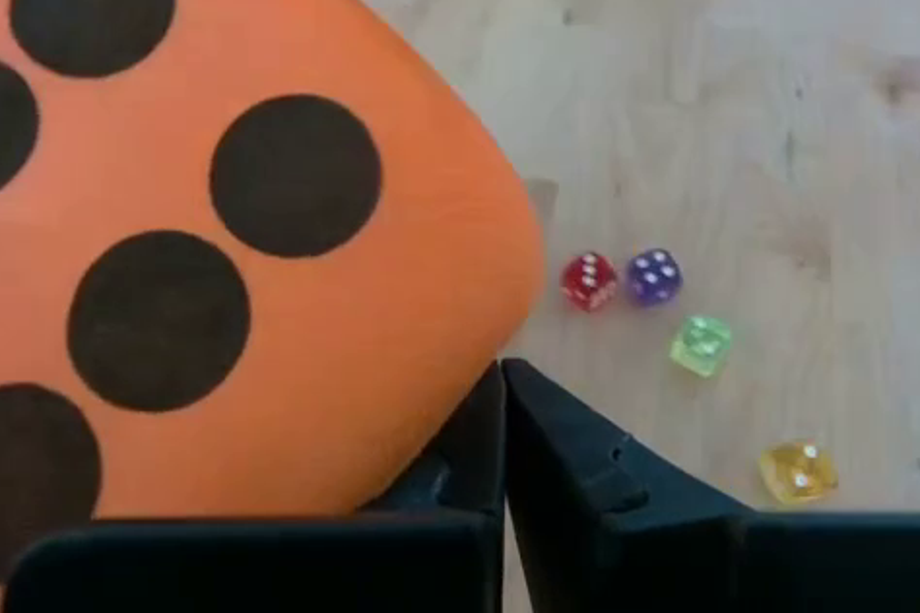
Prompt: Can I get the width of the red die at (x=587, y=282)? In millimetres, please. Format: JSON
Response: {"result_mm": 18}

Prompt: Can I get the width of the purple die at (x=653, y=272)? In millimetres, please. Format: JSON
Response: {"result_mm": 17}

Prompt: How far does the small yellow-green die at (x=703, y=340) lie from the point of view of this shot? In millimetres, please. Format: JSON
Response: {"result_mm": 191}

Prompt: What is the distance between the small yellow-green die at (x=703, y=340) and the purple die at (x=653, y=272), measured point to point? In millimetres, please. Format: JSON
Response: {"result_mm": 27}

